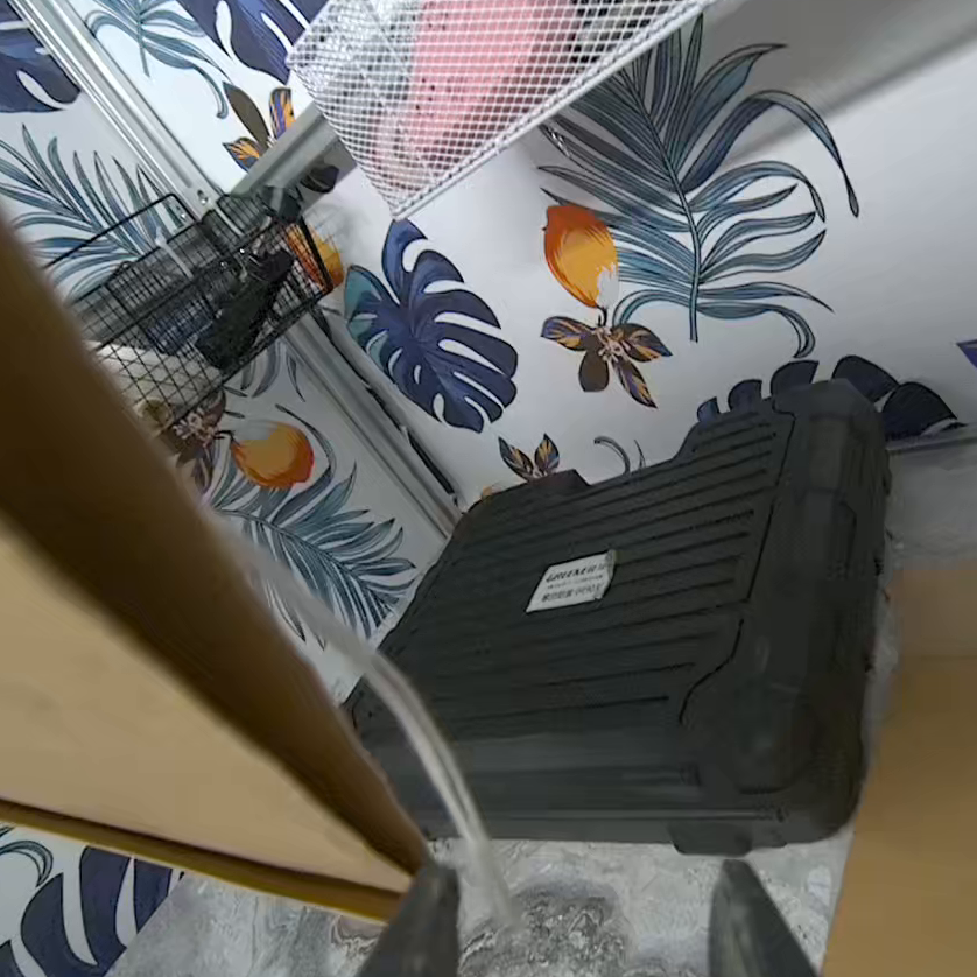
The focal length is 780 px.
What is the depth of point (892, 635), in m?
0.426
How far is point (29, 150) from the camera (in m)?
0.711
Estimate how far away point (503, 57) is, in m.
0.403
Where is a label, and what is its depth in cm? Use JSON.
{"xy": [571, 585], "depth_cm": 50.7}
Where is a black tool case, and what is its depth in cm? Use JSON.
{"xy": [658, 712], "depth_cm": 37.2}
